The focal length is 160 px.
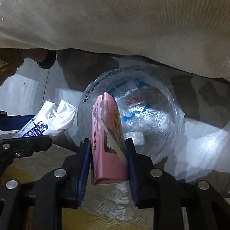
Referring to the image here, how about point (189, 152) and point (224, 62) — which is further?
point (189, 152)

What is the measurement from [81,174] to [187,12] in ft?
0.338

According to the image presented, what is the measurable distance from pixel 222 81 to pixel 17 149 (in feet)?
1.632

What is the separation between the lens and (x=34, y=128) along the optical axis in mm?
149

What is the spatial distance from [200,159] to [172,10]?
0.473 metres

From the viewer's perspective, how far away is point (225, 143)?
0.394 m

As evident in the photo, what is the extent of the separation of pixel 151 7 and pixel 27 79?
0.746 metres

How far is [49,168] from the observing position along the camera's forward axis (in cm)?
33.3

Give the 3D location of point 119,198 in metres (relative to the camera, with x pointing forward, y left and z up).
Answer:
(0.302, -0.011, -0.177)

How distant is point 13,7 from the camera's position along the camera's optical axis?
88mm

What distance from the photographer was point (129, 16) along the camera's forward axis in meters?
0.087

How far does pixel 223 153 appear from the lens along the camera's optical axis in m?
0.399

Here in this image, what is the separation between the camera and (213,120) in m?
0.406

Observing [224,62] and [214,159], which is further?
[214,159]

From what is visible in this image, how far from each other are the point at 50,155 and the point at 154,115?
0.312 meters

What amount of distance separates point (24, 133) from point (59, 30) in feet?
0.372

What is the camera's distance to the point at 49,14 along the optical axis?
0.099 metres

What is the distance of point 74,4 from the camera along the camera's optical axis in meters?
0.082

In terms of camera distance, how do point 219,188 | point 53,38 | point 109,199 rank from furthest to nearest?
1. point 219,188
2. point 109,199
3. point 53,38

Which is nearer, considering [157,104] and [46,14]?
[46,14]

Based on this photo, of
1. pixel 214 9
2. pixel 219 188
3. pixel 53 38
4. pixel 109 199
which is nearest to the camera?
pixel 214 9

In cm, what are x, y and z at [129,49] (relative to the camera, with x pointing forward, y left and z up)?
(15.7, -1.6, 6.9)

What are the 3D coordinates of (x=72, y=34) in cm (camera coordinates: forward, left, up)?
(14.2, 4.3, 8.3)
